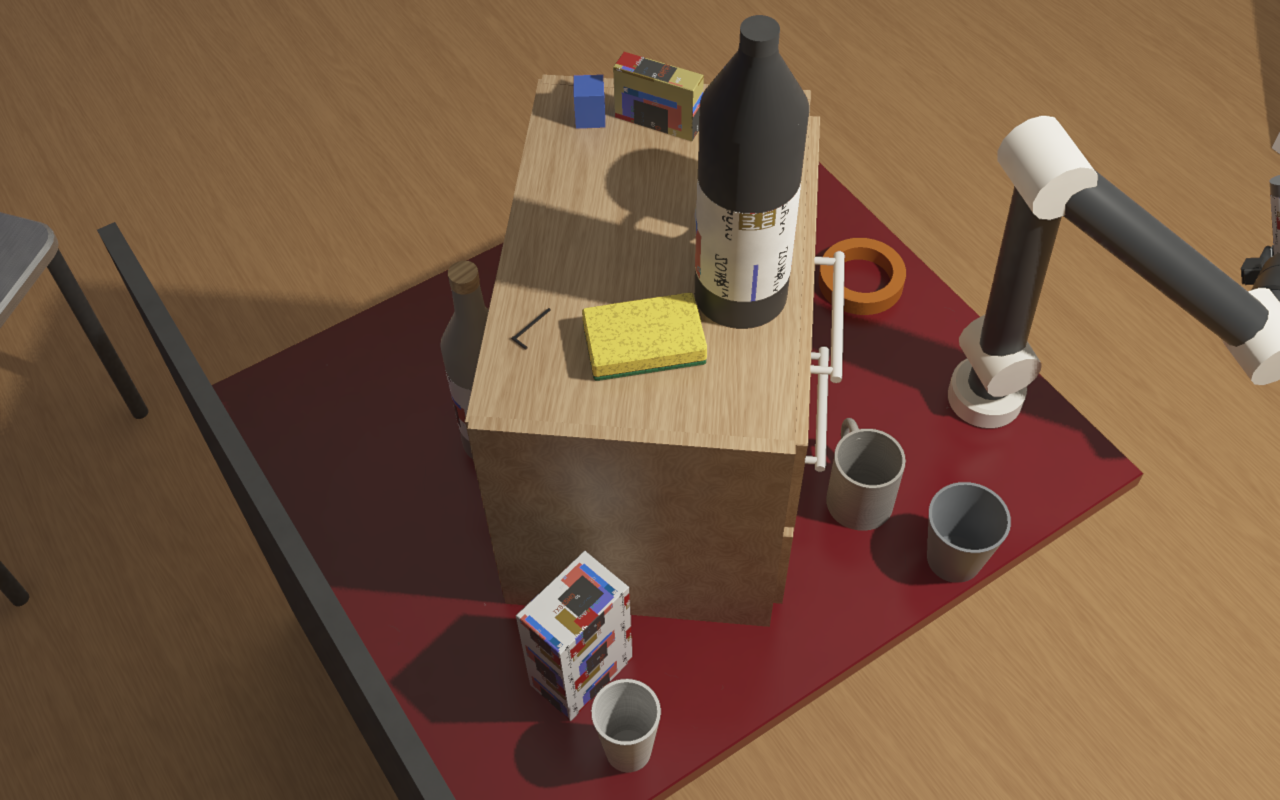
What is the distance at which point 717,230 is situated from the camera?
1140 mm

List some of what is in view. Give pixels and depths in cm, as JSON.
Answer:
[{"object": "block", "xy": [589, 101], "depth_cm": 136.0}, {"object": "cup", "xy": [626, 722], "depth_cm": 135.8}]

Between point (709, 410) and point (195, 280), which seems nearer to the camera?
point (709, 410)

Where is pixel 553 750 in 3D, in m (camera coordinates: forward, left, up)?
(1.363, 0.088, -0.357)

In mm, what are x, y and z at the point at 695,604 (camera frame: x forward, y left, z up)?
(1413, -59, -216)

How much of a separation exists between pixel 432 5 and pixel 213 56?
488 millimetres

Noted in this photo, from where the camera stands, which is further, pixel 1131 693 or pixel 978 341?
pixel 1131 693

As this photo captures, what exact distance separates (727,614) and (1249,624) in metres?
1.10

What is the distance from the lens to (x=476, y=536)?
1.51m

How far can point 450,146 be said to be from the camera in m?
2.73

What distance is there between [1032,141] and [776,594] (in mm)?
527

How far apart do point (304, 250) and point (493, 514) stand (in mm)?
1426

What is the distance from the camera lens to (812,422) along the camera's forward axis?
5.213 feet

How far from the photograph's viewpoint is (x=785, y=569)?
137.3 centimetres

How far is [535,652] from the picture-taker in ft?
4.28

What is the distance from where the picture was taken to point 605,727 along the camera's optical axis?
1334mm

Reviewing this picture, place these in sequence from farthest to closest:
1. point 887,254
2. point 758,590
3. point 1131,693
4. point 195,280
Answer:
point 195,280, point 1131,693, point 887,254, point 758,590

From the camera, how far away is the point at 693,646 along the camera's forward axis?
1.43 meters
